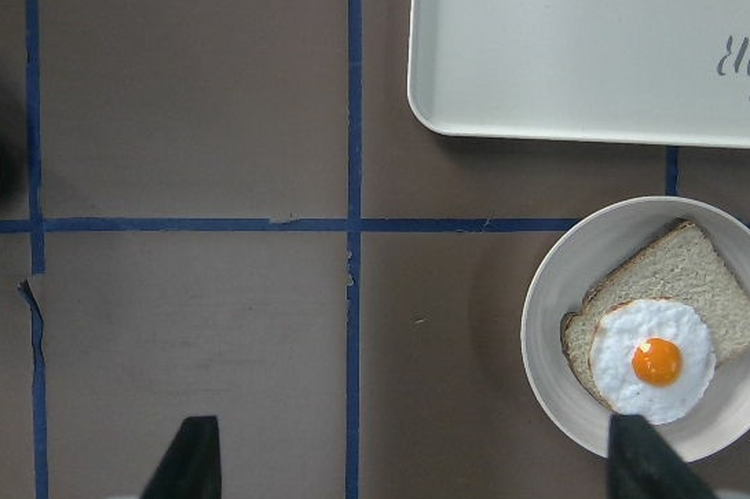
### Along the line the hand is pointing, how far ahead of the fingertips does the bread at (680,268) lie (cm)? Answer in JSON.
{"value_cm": 30.4}

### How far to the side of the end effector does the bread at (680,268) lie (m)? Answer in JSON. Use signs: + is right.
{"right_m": 0.219}

